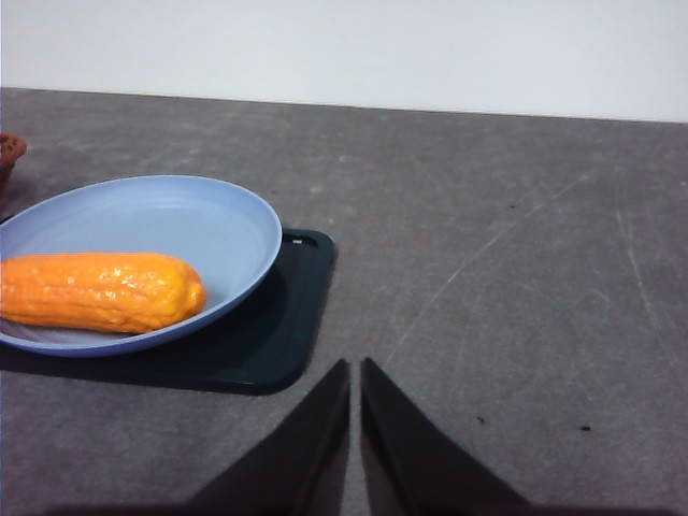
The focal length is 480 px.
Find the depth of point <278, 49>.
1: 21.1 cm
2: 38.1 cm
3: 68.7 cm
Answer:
3
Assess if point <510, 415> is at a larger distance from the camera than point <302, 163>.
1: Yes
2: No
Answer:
2
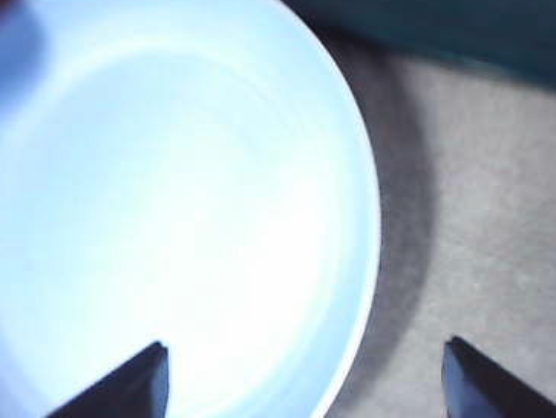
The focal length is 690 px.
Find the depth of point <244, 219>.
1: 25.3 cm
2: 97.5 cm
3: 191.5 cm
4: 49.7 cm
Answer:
1
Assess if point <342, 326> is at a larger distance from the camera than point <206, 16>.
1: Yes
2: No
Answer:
2
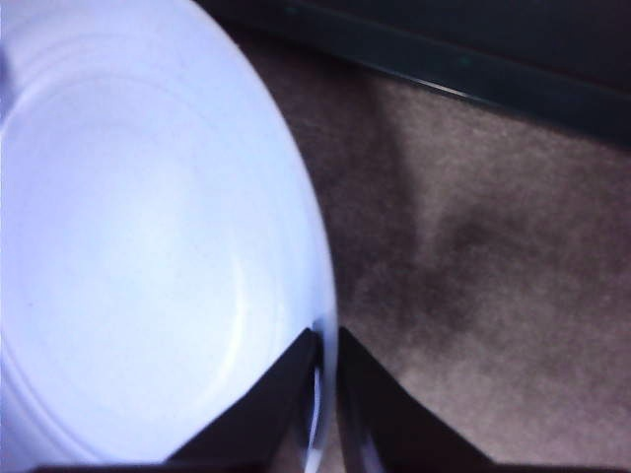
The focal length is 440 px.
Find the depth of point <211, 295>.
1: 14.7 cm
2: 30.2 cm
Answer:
1
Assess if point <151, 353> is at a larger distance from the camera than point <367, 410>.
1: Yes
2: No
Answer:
1
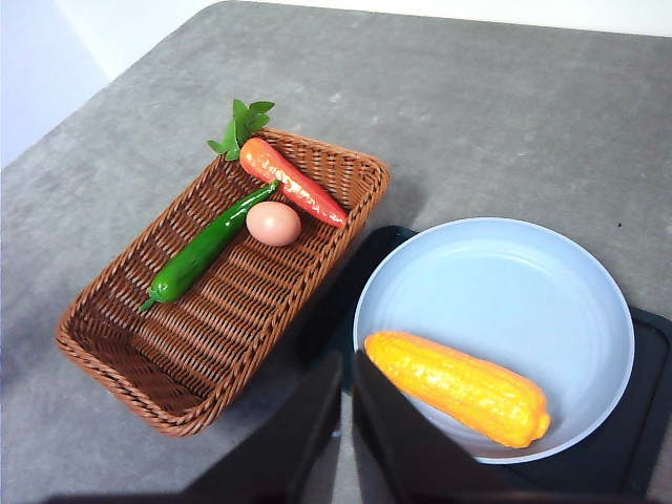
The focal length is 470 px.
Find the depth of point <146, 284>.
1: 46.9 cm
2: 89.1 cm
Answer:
1
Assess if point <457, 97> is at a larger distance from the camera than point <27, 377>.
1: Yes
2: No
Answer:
1
